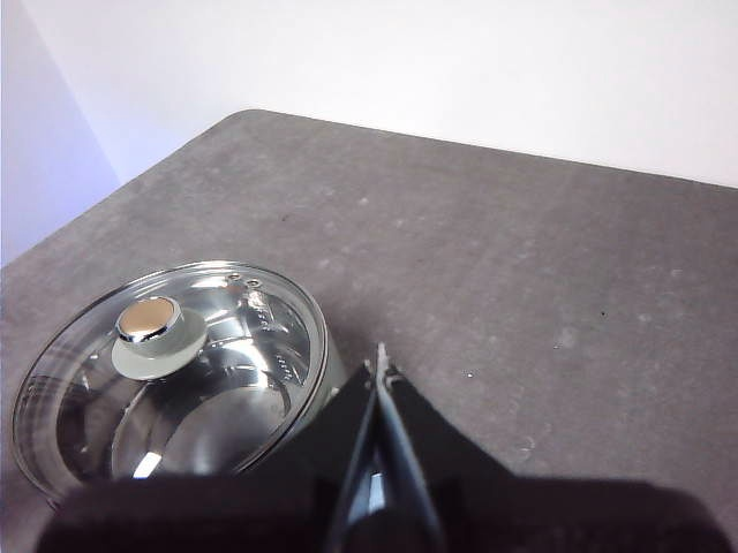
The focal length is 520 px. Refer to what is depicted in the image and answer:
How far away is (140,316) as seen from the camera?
377mm

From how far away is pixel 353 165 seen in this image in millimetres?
863

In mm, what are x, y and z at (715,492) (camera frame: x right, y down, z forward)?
(271, 175, 418)

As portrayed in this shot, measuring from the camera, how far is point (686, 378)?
495 millimetres

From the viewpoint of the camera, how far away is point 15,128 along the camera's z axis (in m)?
1.27

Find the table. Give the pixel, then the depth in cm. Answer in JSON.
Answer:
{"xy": [518, 252], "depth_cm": 65.4}

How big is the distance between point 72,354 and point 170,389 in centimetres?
10.4

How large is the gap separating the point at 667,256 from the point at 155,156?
4.112 ft

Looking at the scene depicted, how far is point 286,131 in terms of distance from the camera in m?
0.98

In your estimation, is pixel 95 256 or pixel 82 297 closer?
pixel 82 297

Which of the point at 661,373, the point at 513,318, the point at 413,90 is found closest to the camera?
the point at 661,373

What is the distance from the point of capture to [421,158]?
85.1 cm

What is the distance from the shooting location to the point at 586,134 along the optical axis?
0.76 metres

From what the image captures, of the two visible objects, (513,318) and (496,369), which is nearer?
(496,369)

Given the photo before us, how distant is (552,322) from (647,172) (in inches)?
12.98

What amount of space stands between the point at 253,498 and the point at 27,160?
157.0 centimetres

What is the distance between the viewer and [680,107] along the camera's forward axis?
0.67m

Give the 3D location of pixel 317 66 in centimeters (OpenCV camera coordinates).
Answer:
(-10.8, -37.4, 93.1)
